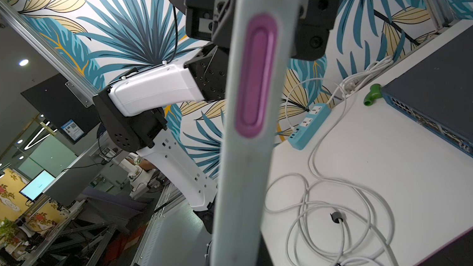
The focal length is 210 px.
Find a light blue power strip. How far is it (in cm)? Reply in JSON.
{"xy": [319, 113], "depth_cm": 65.7}
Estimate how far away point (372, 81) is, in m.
0.634
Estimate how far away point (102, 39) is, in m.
0.690
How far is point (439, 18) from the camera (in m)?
0.620
